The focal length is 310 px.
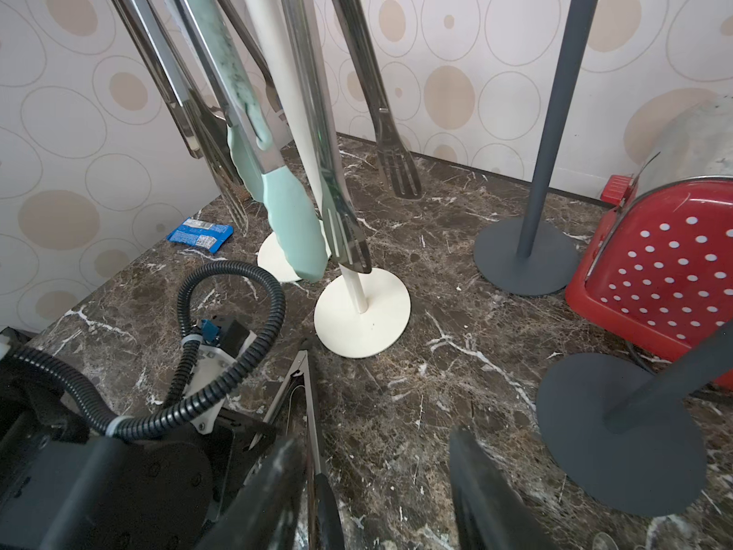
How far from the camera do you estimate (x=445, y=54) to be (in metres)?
0.52

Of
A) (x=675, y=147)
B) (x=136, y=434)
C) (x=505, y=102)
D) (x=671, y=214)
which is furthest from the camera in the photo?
(x=505, y=102)

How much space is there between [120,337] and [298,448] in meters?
0.55

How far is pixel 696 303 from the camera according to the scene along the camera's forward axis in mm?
264

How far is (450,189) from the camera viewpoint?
55.9 cm

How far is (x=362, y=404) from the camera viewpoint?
36.2 centimetres

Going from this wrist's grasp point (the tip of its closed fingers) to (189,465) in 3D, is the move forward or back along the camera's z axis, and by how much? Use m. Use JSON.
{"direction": "forward", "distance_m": 0.080}

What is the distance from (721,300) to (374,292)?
13.78 inches

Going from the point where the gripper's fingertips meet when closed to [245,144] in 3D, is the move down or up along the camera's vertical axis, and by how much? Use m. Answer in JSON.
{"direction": "up", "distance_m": 0.130}

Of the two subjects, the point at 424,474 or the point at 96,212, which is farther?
the point at 96,212

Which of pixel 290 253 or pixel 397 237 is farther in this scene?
pixel 397 237

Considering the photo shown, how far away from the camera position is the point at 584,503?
0.888ft

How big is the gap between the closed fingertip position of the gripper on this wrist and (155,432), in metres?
0.13

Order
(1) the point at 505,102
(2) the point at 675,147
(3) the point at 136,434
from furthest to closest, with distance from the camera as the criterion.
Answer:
(1) the point at 505,102 > (2) the point at 675,147 > (3) the point at 136,434

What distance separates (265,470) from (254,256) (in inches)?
20.24

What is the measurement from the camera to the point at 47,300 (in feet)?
1.96

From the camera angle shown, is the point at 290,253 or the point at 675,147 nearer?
the point at 290,253

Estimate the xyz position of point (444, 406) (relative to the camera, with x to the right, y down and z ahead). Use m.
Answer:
(0.088, 0.137, 0.342)

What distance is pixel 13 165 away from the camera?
50.2 centimetres

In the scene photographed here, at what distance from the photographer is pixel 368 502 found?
1.000 ft

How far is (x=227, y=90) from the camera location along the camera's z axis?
185 mm

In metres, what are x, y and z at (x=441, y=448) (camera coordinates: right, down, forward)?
(0.079, 0.168, 0.319)

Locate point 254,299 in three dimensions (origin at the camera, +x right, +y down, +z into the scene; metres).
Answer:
(-0.178, 0.037, 0.495)

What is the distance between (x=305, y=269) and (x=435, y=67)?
0.48m

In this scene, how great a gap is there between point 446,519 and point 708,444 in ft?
0.82

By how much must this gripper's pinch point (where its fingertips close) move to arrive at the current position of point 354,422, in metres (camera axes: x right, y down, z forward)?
(-0.017, 0.106, 0.256)

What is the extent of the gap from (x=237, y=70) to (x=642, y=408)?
378mm
